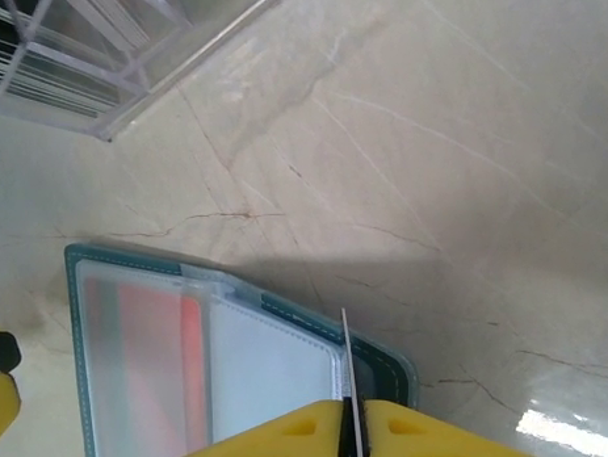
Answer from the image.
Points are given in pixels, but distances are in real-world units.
(1) Work out how far the spot at [495, 76] is from the spot at [188, 58]. Tell me briefly.
Solution: My estimate is 3.7 inches.
(2) Work out how far the spot at [43, 243] is from the spot at [338, 386]. Tell me briefly.
Solution: My estimate is 5.9 inches.
(3) Work out how far the spot at [419, 292] is from the spot at [188, 196]. Tell me briefly.
Solution: My estimate is 3.3 inches.
(4) Work out how far the spot at [419, 292] is from the camera's viewpoint. Tell me briefly.
Solution: I'd say 5.4 inches.
(5) Depth to the spot at [495, 76], please. Tell me briefly.
Solution: The depth is 4.6 inches.
